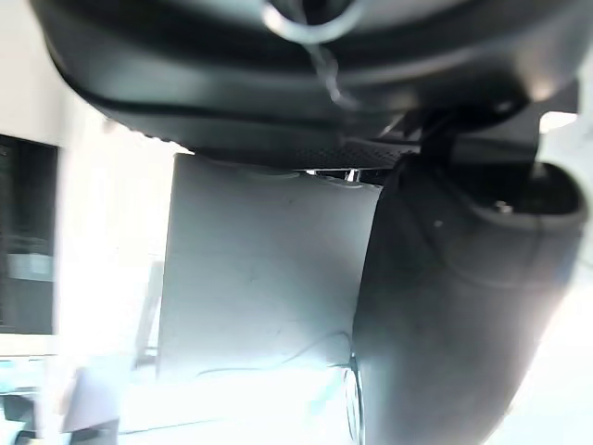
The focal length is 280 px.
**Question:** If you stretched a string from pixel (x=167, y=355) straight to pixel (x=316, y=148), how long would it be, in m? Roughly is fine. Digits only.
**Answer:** 0.07

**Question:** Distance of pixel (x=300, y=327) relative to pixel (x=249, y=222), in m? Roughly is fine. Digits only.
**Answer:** 0.03

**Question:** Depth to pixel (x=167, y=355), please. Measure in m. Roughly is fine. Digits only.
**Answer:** 0.08

